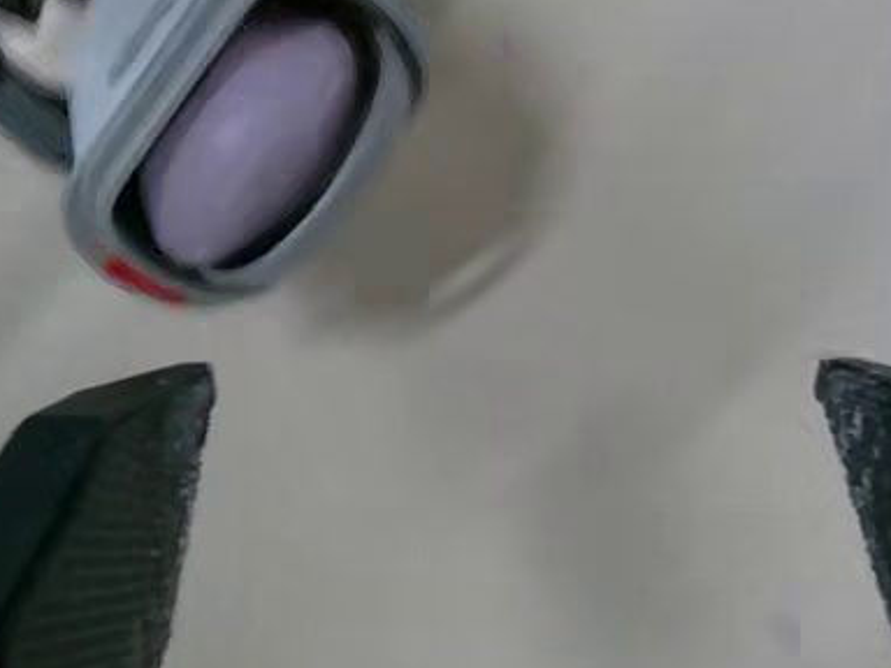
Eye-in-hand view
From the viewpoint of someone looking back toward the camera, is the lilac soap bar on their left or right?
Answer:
Right.
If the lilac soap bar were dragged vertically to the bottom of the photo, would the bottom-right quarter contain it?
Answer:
No.
